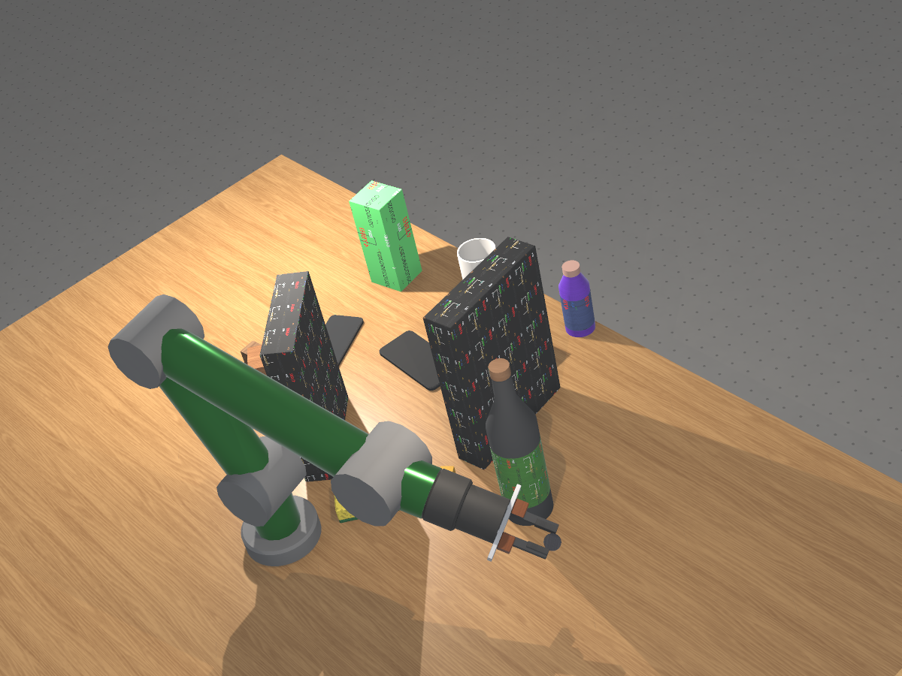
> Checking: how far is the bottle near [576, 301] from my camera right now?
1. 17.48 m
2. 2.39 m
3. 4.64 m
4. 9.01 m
2
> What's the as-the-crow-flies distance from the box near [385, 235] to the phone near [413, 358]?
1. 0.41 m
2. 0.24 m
2
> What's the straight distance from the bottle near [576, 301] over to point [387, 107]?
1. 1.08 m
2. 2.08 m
2
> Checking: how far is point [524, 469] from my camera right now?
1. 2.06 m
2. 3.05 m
1
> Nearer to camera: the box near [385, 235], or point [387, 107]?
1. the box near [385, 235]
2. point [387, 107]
1
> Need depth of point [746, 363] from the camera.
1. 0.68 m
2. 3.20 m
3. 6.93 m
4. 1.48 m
2
